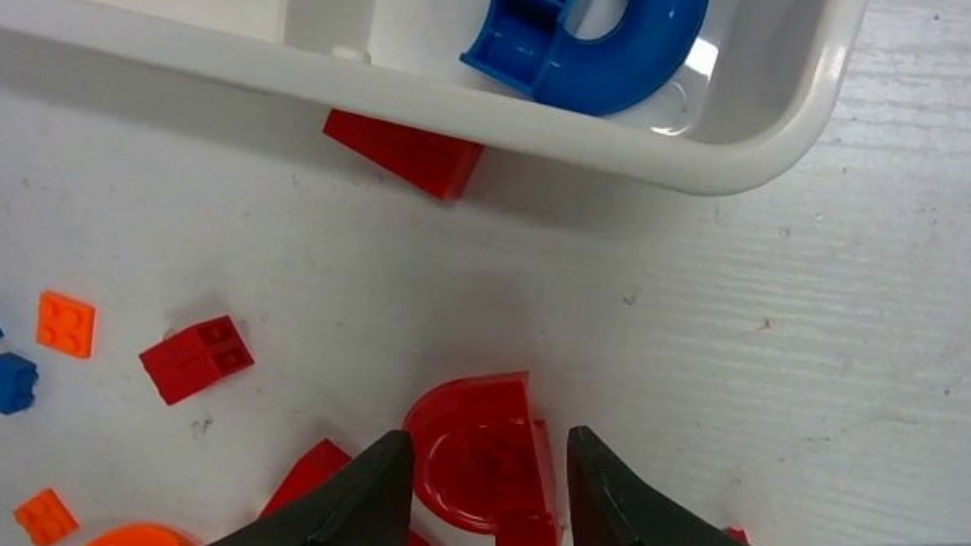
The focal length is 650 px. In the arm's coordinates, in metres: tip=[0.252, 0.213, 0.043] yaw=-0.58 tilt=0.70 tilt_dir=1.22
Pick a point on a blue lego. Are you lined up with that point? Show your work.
Blue lego: pixel (10, 374)
Where the gripper would land if lowered vertically: (491, 438)
Error right in the image: about -0.149 m
Error up in the image: about 0.008 m
Image right, in the arm's axes = (cos(yaw), sin(yaw)) = (cos(-0.58), sin(-0.58)) = (0.836, -0.548)
Image up, in the arm's axes = (-sin(yaw), cos(yaw)) = (0.548, 0.836)
Move = error right * image right + error up * image up = -0.149 * (0.836, -0.548) + 0.008 * (0.548, 0.836) = (-0.120, 0.088) m
New position = tip + move = (0.252, 0.213) + (-0.120, 0.088) = (0.132, 0.301) m
Length of the move = sqrt((-0.120)^2 + 0.088^2) = 0.149 m
Lined up (within 0.02 m)? 0.149 >= 0.02, so no
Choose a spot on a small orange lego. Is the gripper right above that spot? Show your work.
Small orange lego: pixel (64, 320)
Where the gripper would land if lowered vertically: (491, 438)
Error right in the image: about -0.129 m
Error up in the image: about 0.024 m
Image right, in the arm's axes = (cos(yaw), sin(yaw)) = (cos(-0.58), sin(-0.58)) = (0.836, -0.548)
Image up, in the arm's axes = (-sin(yaw), cos(yaw)) = (0.548, 0.836)
Move = error right * image right + error up * image up = -0.129 * (0.836, -0.548) + 0.024 * (0.548, 0.836) = (-0.095, 0.091) m
New position = tip + move = (0.252, 0.213) + (-0.095, 0.091) = (0.157, 0.304) m
Length of the move = sqrt((-0.095)^2 + 0.091^2) = 0.132 m
Lined up (within 0.02 m)? 0.132 >= 0.02, so no
